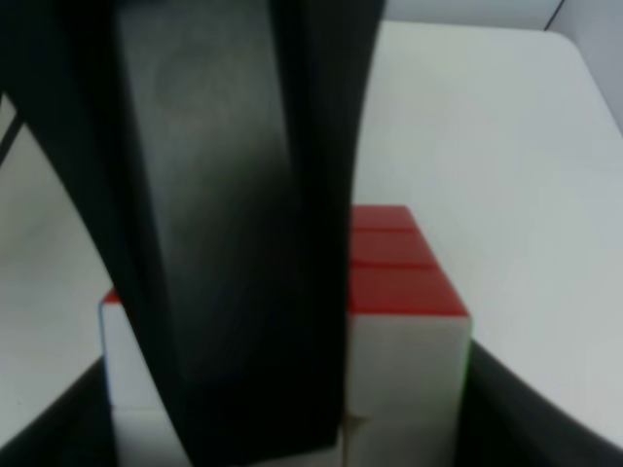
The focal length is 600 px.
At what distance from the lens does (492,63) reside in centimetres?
63.6

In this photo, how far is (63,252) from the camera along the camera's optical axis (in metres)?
0.440

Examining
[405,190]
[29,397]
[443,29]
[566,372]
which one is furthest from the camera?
[443,29]

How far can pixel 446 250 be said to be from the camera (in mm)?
496

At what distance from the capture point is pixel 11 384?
0.387 metres

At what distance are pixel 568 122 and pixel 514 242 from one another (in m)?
0.177

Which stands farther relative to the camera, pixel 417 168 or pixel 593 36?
pixel 593 36

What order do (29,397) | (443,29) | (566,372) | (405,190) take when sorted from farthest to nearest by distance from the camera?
(443,29)
(405,190)
(566,372)
(29,397)

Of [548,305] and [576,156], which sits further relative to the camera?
[576,156]

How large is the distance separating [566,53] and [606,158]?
6.01 inches

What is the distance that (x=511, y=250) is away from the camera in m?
0.508

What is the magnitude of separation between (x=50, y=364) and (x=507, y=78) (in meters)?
0.507

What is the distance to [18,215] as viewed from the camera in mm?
450

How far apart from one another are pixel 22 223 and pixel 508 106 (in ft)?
1.498

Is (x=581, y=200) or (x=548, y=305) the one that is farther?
(x=581, y=200)

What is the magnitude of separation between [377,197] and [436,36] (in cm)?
23.8

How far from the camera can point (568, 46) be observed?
26.75 inches

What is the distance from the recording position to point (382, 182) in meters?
0.524

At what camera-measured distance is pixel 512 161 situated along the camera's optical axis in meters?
0.565

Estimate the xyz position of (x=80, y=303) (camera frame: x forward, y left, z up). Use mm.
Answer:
(422, 166, -40)

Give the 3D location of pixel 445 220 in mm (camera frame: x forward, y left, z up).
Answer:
(512, -110, 22)

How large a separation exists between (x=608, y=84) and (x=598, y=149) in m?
0.101

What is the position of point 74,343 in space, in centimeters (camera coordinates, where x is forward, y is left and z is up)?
(40.7, 16.4, -6.6)
